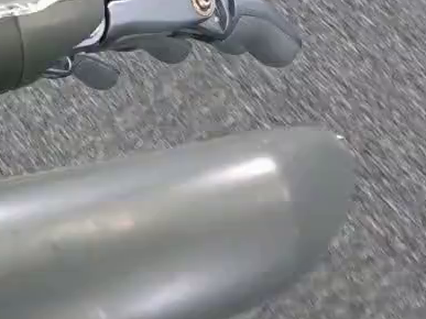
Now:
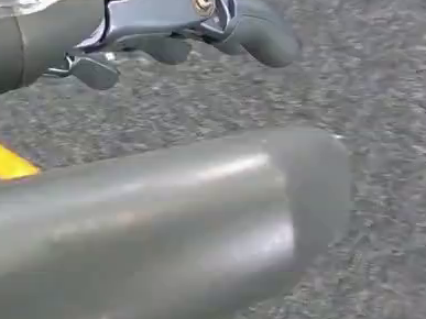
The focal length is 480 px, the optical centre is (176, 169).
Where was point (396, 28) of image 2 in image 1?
out of view
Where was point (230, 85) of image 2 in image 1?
[353, 143]
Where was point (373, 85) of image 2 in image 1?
out of view
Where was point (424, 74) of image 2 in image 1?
out of view
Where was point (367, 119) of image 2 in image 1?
out of view
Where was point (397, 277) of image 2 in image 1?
out of view
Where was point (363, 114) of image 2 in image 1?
out of view
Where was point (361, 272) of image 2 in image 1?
out of view
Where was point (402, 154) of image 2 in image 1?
out of view
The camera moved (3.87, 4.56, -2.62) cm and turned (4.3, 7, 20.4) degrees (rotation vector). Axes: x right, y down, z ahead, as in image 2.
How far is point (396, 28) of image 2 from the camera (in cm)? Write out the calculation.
Match in image 1: out of view, so can't triangulate
Depth ≈ 43.6 cm
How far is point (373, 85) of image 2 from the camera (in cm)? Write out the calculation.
Match in image 1: out of view, so can't triangulate
Depth ≈ 43.6 cm
